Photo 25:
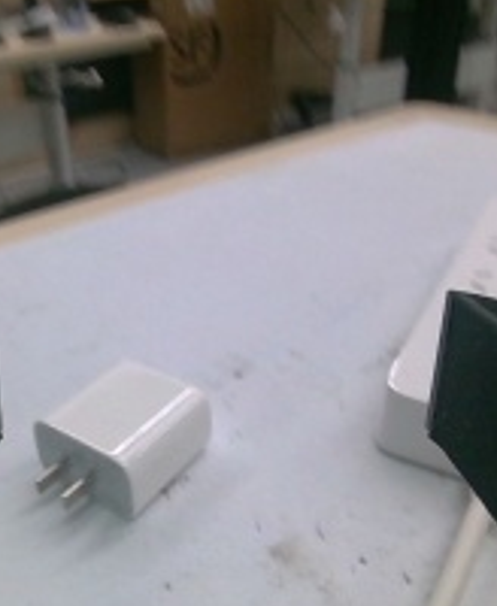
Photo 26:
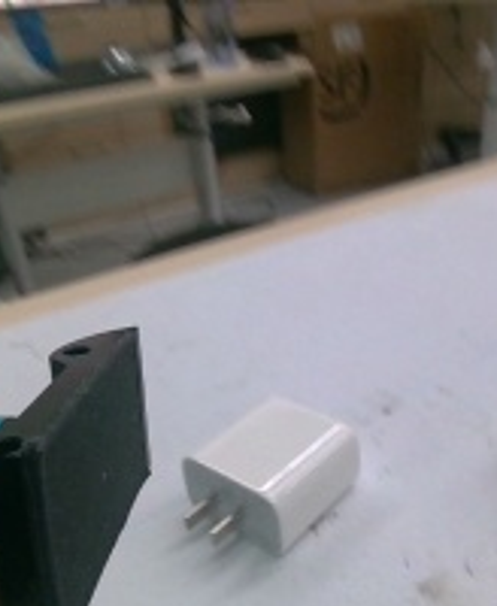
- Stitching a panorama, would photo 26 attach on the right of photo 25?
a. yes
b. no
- b. no
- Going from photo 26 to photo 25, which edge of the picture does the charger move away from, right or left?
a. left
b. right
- b. right
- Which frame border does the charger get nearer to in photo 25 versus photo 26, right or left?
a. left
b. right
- a. left
